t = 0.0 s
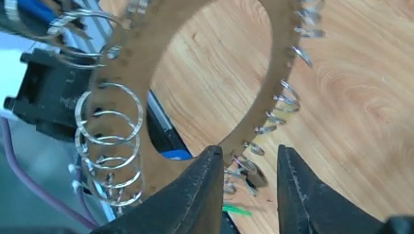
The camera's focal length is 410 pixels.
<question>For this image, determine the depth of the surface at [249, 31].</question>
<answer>Approximately 18.4 inches.</answer>
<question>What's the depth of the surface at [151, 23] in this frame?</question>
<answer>Approximately 5.7 inches.</answer>
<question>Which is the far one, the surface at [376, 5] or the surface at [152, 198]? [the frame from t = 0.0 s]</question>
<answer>The surface at [376, 5].</answer>
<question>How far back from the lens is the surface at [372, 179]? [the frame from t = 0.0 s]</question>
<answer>Approximately 13.3 inches.</answer>
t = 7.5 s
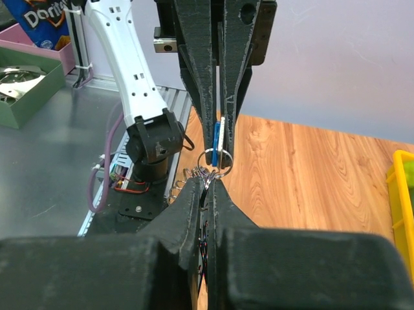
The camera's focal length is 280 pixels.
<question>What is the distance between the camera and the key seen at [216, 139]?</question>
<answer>Approximately 5.6 inches.</answer>
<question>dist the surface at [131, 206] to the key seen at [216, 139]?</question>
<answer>Approximately 15.2 inches.</answer>
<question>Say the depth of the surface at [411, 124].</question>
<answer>Approximately 29.9 inches.</answer>
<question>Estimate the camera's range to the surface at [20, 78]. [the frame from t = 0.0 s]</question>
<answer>Approximately 15.7 inches.</answer>
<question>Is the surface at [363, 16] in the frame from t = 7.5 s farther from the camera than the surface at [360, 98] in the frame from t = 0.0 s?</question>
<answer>Yes.</answer>
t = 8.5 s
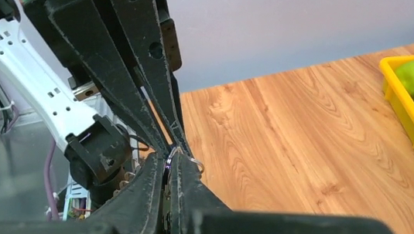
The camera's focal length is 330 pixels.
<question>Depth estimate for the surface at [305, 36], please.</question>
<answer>Approximately 30.7 inches.</answer>
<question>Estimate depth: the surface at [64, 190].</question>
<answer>Approximately 21.7 inches.</answer>
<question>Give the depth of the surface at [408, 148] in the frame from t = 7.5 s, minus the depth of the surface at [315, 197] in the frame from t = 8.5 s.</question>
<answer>8.8 inches.</answer>
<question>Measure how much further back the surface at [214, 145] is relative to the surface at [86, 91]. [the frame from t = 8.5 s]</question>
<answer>Approximately 15.3 inches.</answer>
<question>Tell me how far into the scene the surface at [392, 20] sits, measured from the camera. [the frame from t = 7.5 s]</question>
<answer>Approximately 23.2 inches.</answer>
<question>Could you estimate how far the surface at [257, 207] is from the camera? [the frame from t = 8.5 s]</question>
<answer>Approximately 19.7 inches.</answer>
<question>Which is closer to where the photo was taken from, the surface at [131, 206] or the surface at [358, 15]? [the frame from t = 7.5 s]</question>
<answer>The surface at [131, 206].</answer>
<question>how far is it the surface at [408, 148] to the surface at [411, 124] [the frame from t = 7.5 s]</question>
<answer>Approximately 3.1 inches.</answer>
